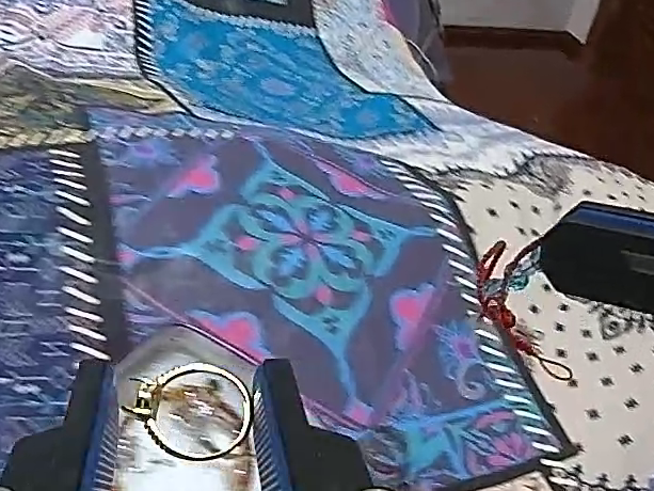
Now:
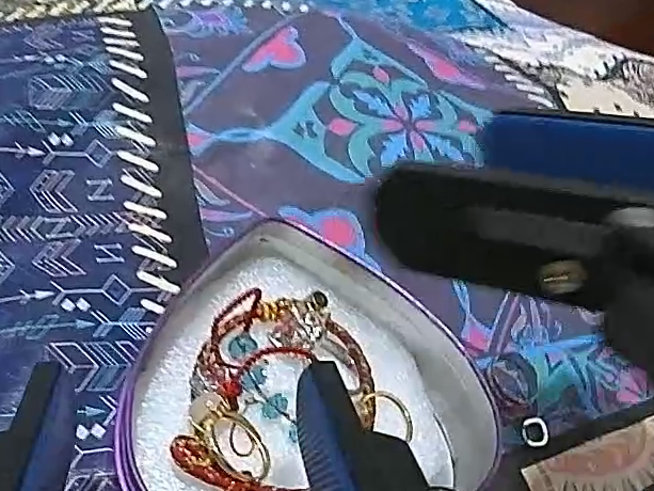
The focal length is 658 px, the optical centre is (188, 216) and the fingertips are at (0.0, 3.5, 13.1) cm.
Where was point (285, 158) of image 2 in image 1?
[199, 271]
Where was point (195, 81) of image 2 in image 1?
[127, 207]
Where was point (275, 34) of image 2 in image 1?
[197, 163]
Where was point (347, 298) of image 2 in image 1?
[239, 384]
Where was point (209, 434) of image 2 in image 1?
[122, 484]
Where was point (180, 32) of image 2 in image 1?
[117, 163]
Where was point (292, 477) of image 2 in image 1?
out of view
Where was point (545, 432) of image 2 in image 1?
[414, 490]
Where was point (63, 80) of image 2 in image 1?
[19, 208]
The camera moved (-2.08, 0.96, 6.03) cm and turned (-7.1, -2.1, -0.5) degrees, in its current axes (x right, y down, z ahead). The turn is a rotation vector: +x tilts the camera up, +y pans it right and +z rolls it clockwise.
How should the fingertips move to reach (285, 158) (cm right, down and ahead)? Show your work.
Match in image 1: (199, 271)
Lens distortion: small
Corrected for the turn = (199, 271) rotated by (7.1, 2.1, 0.5) degrees = (223, 190)
Shift in x = 223 − 285 = -62 px
Pixels from centre = 223 − 188 = 35 px
Depth = (focal length × move right − pixels from centre × move ahead) ÷ shift = (658 × (-2.08) − 35 × 6.03) ÷ (-62) = (-1368.64 − 211.05) ÷ (-62) = -1579.69 ÷ (-62) = 25.5 cm
Right of the camera = (x − centre x) × depth ÷ focal length = (285 − 188) × 25.5 ÷ 658 = 3.8 cm
Down from the camera = (y − centre y) × depth ÷ focal length = (158 − 216) × 25.5 ÷ 658 = -2.2 cm
From the fingertips = (right, down, depth) − fingertips = (3.8, -2.2, 25.5) − (0.0, 3.5, 13.1) = (3.8, -5.7, 12.4) cm
Between the fingers? no
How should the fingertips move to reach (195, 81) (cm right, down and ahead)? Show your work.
Match in image 1: (127, 207)
Lens distortion: small
Corrected for the turn = (127, 207) rotated by (7.1, 2.1, 0.5) degrees = (151, 125)
Shift in x = 151 − 195 = -44 px
Pixels from centre = 151 − 188 = -37 px
Depth = (focal length × move right − pixels from centre × move ahead) ÷ shift = (658 × (-2.08) − (-37) × 6.03) ÷ (-44) = (-1368.64 − (-223.11)) ÷ (-44) = -1145.53 ÷ (-44) = 26.0 cm
Right of the camera = (x − centre x) × depth ÷ focal length = (195 − 188) × 26.0 ÷ 658 = 0.3 cm
Down from the camera = (y − centre y) × depth ÷ focal length = (81 − 216) × 26.0 ÷ 658 = -5.3 cm
From the fingertips = (right, down, depth) − fingertips = (0.3, -5.3, 26.0) − (0.0, 3.5, 13.1) = (0.3, -8.8, 12.9) cm
Between the fingers? no
